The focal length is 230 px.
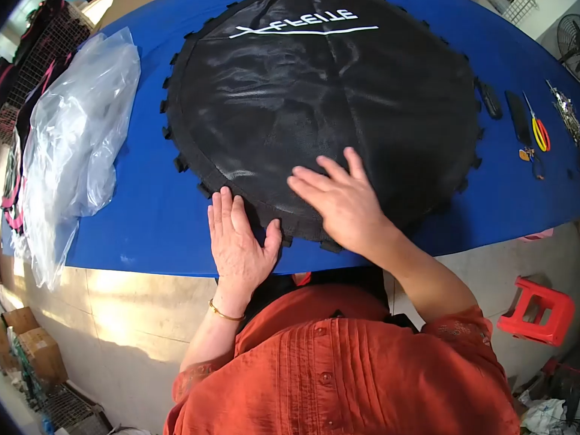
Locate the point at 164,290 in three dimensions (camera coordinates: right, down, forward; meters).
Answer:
(-0.741, 0.429, 1.165)

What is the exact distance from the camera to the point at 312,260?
37.5 centimetres

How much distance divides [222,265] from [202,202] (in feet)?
0.38

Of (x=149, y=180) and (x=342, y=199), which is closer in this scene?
(x=342, y=199)

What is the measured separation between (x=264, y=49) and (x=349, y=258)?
472mm

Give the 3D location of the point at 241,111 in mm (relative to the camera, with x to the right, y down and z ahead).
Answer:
(-94, -198, 395)

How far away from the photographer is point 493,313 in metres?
1.15

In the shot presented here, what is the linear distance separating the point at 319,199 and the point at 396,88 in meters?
0.31

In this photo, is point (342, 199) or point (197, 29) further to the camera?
point (197, 29)

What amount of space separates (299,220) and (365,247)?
11.8 cm

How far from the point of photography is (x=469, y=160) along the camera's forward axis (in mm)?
363

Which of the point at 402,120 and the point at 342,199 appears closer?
the point at 342,199

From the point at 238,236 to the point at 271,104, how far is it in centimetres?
24.8

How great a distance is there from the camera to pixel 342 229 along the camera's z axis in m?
0.32

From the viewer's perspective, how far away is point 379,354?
204 mm

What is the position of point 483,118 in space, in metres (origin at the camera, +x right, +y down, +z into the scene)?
(0.457, -0.239, 0.365)

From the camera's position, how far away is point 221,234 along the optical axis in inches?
13.80

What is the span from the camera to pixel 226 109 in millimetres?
397

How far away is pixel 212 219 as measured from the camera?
37.1 centimetres

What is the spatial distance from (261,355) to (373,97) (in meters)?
0.47

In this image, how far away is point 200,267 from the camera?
0.39 m
